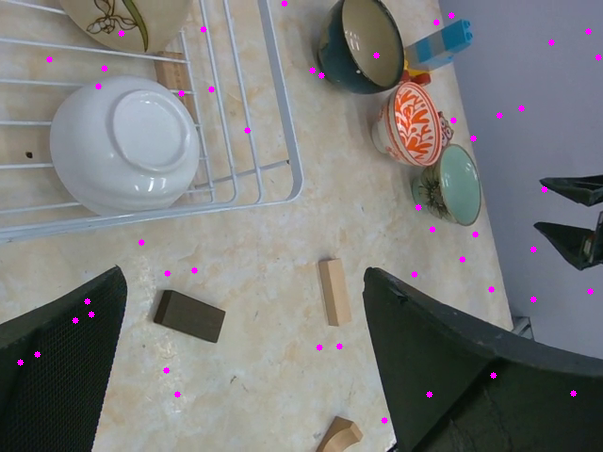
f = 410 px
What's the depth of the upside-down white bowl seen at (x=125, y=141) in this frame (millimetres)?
270mm.
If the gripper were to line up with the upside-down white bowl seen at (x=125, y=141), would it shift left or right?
Left.
